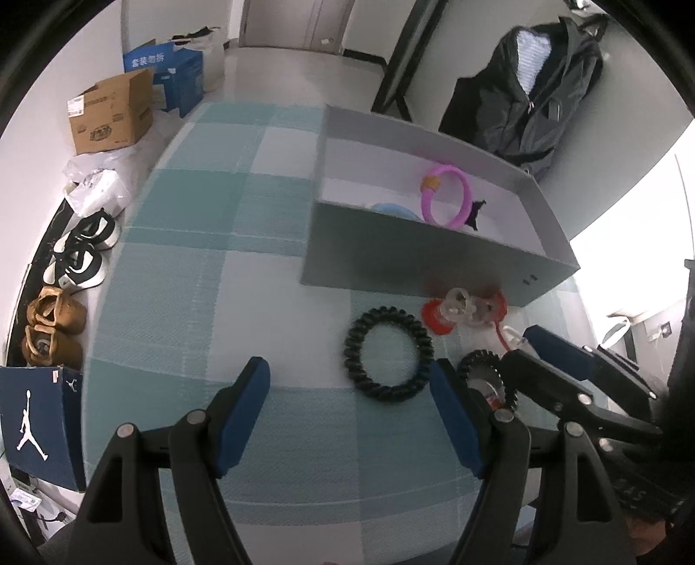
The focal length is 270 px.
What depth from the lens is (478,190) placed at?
0.643 ft

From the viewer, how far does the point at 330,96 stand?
1.086 meters

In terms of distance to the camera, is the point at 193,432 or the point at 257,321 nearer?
the point at 193,432

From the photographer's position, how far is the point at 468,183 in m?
0.182

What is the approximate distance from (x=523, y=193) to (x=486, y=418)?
20.6 cm

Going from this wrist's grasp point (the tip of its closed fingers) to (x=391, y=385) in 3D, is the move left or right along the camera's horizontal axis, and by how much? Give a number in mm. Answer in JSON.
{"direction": "right", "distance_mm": 23}

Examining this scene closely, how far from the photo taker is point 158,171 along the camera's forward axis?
0.498ft

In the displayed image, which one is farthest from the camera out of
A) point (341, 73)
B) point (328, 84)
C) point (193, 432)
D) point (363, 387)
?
point (341, 73)

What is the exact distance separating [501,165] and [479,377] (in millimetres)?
162

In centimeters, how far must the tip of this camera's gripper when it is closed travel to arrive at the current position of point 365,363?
1.1

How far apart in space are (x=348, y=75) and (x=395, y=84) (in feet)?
2.078

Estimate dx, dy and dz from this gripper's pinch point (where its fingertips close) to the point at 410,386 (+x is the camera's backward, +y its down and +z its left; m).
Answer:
(-0.002, 0.012, -0.032)

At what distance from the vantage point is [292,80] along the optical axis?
1109 mm

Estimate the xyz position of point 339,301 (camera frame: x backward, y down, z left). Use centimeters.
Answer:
(-14.8, 0.3, 0.5)

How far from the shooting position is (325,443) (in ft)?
0.371

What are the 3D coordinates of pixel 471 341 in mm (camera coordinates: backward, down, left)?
(-159, 29, -79)

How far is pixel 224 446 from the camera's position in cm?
6.2

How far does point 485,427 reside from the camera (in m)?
0.067

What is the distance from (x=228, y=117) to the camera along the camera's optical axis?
0.656 feet

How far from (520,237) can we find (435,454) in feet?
0.610

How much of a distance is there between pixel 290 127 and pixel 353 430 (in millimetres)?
251

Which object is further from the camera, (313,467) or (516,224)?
(516,224)

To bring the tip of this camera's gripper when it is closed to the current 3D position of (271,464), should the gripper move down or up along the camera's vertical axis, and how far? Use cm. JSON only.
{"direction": "down", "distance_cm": 4.3}

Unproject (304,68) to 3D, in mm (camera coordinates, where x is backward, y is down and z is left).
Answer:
(-1233, -1453, 285)

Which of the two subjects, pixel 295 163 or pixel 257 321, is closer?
pixel 257 321

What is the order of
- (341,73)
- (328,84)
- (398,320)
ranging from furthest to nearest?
(341,73) > (328,84) > (398,320)

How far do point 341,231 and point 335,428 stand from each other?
9.0cm
